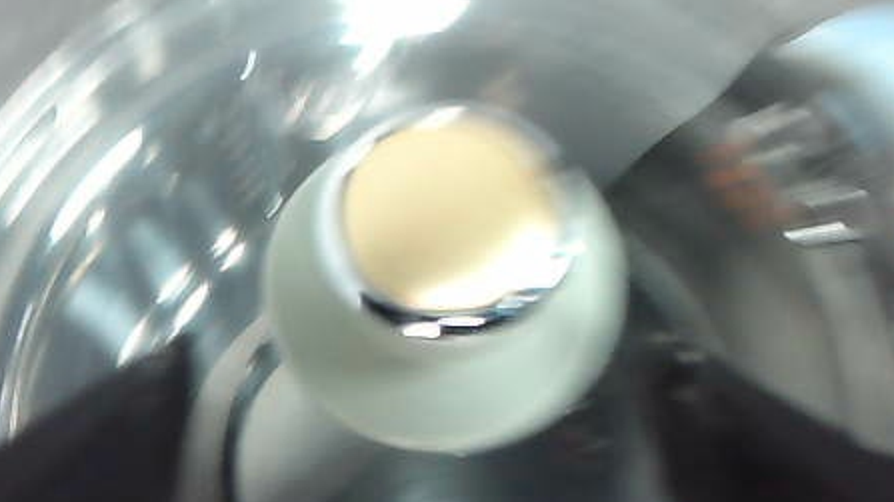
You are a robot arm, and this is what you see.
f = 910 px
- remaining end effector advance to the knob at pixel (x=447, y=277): 3.8 cm
